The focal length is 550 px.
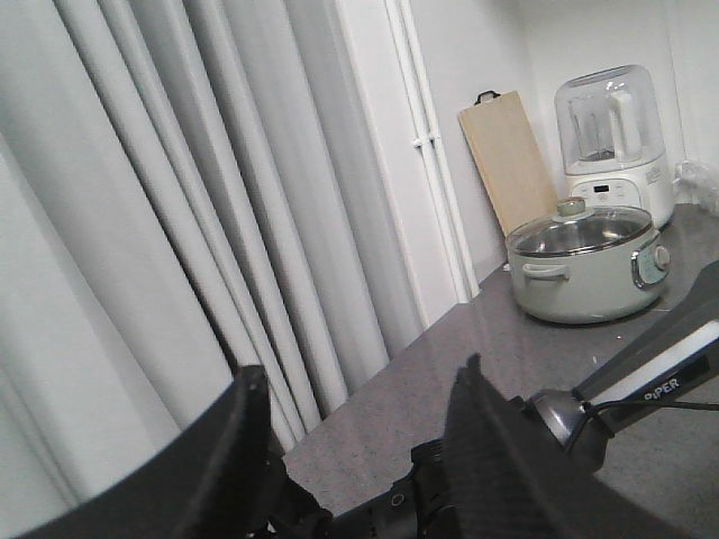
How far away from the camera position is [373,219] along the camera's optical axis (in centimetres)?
98.7

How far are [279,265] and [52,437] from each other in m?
0.36

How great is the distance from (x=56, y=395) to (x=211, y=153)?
0.35 m

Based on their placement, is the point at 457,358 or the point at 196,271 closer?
the point at 196,271

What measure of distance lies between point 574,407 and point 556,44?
127.5cm

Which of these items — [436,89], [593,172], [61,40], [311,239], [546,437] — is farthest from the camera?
[593,172]

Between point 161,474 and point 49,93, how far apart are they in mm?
660

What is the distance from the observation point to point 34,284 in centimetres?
56.7

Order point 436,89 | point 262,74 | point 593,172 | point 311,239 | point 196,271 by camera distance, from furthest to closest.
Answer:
point 593,172 > point 436,89 > point 311,239 > point 262,74 > point 196,271

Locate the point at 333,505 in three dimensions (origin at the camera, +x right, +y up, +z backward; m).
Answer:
(-0.032, -0.310, -0.668)

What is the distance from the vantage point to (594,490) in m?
0.07

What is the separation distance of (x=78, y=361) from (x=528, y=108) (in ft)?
4.00

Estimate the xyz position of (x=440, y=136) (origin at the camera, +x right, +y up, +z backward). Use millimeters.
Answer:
(162, 222, -1110)

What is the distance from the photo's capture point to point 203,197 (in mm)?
734

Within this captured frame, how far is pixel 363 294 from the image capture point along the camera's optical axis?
3.113 feet

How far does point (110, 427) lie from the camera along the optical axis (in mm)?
621

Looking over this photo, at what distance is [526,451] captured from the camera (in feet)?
0.27

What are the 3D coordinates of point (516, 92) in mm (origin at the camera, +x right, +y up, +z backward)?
(386, 382, -1376)

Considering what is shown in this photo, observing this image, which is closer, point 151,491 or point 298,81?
point 151,491

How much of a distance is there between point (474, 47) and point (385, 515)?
1.11 meters

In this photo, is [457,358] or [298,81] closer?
[298,81]

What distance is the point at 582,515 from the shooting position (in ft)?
0.22

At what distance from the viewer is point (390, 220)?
1018 mm
